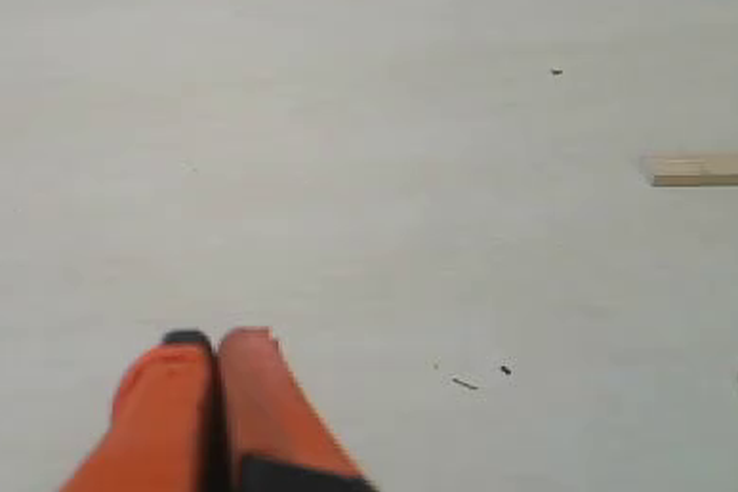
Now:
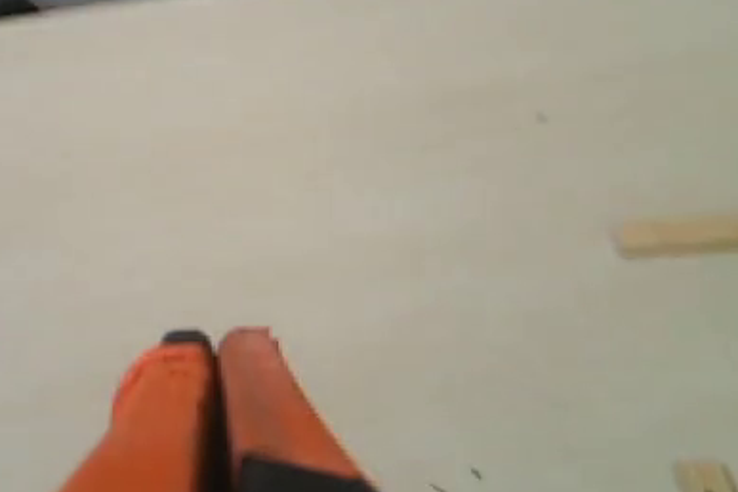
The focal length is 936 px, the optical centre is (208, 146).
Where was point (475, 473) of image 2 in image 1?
[504, 369]
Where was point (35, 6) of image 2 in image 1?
hidden
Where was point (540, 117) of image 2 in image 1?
[558, 71]
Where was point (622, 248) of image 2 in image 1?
[652, 179]
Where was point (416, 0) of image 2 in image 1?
out of view
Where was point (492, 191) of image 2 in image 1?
[510, 127]
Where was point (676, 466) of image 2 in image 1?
[735, 369]
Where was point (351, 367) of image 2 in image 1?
[356, 266]
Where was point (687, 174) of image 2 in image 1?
[719, 122]
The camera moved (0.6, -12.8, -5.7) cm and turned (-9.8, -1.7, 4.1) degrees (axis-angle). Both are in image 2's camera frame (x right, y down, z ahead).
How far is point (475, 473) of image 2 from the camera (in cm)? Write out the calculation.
In image 1: (504, 369)
Lens distortion: small
Corrected for the turn = (504, 369) rotated by (9.8, 1.7, -4.1) degrees = (537, 184)
Shift in y = 184 − 473 = -289 px
Pixels from centre = 184 − 146 = 38 px
Depth = (focal length × move down − pixels from centre × move ahead) ÷ shift = (936 × (-12.8) − 38 × (-5.7)) ÷ (-289) = (-11980.8 − (-216.6)) ÷ (-289) = -11764.2 ÷ (-289) = 40.7 cm
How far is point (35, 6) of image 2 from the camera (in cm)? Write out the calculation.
In image 1: hidden, so can't triangulate
Estimated depth ≈ 90.3 cm
